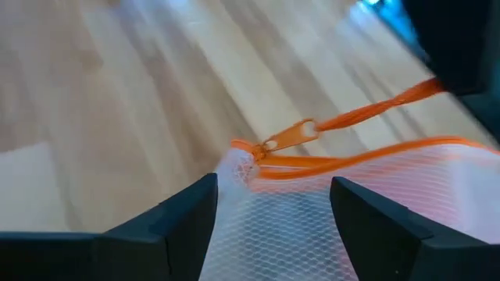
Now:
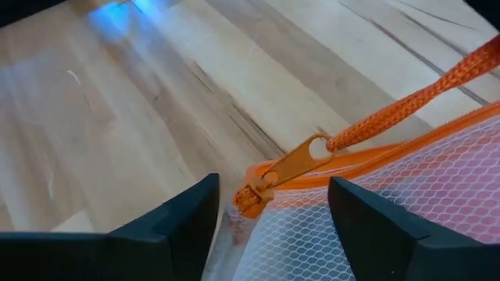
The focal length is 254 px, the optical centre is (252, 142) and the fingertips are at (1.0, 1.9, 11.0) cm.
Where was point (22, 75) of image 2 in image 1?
out of view
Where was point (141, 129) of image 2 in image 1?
[128, 83]
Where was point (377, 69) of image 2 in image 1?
[337, 94]
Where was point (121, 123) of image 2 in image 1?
[108, 71]
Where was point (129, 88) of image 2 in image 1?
[124, 42]
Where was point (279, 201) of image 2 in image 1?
[251, 185]
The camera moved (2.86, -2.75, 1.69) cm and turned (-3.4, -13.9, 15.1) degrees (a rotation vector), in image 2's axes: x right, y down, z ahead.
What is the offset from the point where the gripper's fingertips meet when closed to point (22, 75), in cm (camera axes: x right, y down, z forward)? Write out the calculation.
Match in image 1: out of view, so can't triangulate
Depth ≈ 22.2 cm
Right of the camera ≈ -20.4 cm
Down from the camera ≈ -6.0 cm
From the fingertips = (right, down, depth) − fingertips = (-20.4, -6.0, 22.2) − (1.0, 1.9, 11.0) = (-21.4, -7.9, 11.2) cm
Between the fingers? no
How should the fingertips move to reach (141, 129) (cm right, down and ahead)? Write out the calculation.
Match in image 1: (128, 83)
Lens distortion: small
Without the rotation = (128, 83) rotated by (3.4, 13.9, -15.1) degrees = (184, 97)
Disparity in x = 184 − 141 = 43 px
Pixels from centre = 184 − 252 = -68 px
Depth = (focal length × move right − pixels from centre × move ahead) / disparity = (254 × 2.86 − (-68) × 1.69) / 43 = (726.44 − (-114.92)) / 43 = 841.36 / 43 = 19.6 cm
Right of the camera = (x − centre x) × depth / focal length = (141 − 252) × 19.6 / 254 = -8.6 cm
Down from the camera = (y − centre y) × depth / focal length = (129 − 142) × 19.6 / 254 = -1.0 cm
From the fingertips = (right, down, depth) − fingertips = (-8.6, -1.0, 19.6) − (1.0, 1.9, 11.0) = (-9.6, -2.9, 8.6) cm
Between the fingers? no
